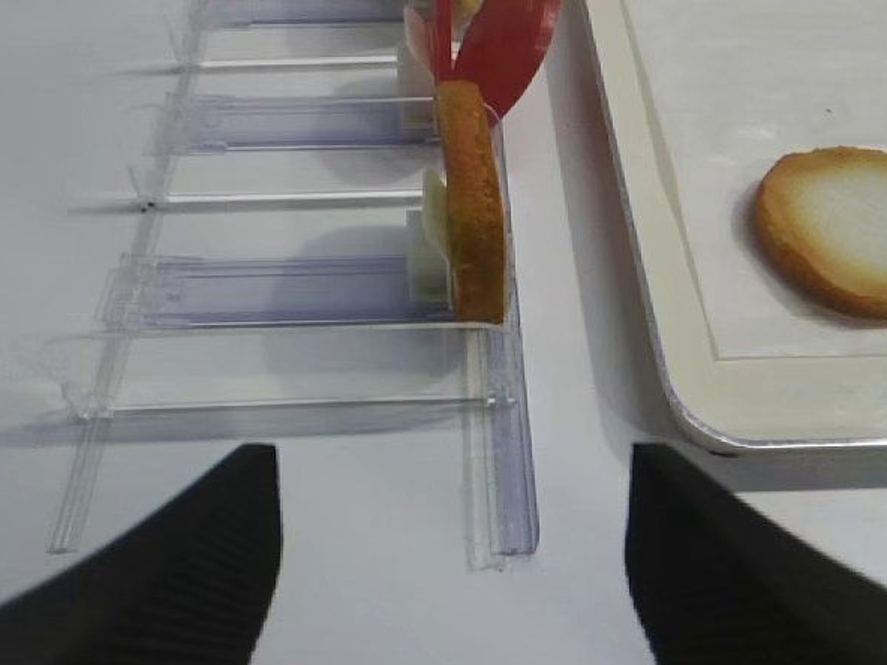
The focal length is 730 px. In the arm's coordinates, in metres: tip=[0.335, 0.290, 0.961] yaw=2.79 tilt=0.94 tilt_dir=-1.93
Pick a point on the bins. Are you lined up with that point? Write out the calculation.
Bins: at (294, 292)
Spot straight below the gripper: (448, 653)
Error right in the picture ≈ -0.070 m
Error up in the picture ≈ 0.156 m
Picture right, in the arm's axes = (cos(yaw), sin(yaw)) = (cos(2.79), sin(2.79)) = (-0.939, 0.344)
Picture up, in the arm's axes = (-sin(yaw), cos(yaw)) = (-0.344, -0.939)
Move = error right · picture right + error up · picture up = -0.070 · (-0.939, 0.344) + 0.156 · (-0.344, -0.939) = (0.012, -0.171) m
Goal = tip + move = (0.335, 0.290) + (0.012, -0.171) = (0.347, 0.119) m
Length of the move = √(0.012² + (-0.171)²) = 0.171 m
Lined up (within 0.02 m)? 0.171 ≥ 0.02, so no
